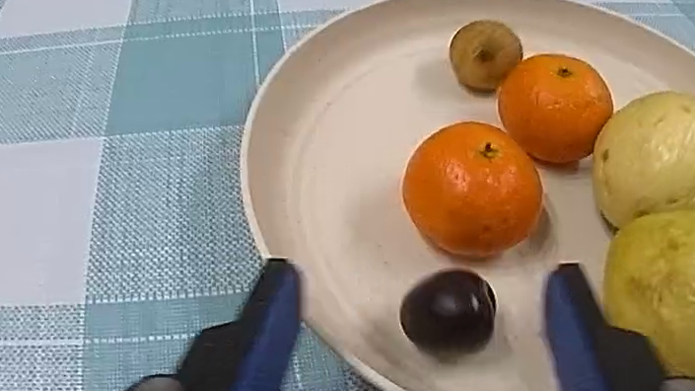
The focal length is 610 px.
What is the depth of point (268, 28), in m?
0.265
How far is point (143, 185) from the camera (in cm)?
18.9
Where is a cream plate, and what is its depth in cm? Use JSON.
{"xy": [331, 131], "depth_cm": 21.0}
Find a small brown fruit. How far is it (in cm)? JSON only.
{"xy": [484, 54], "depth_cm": 22.8}
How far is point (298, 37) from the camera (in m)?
0.261
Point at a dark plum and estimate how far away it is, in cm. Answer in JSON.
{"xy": [447, 311], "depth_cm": 14.5}
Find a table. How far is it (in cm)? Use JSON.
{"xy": [45, 112], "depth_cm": 20.7}
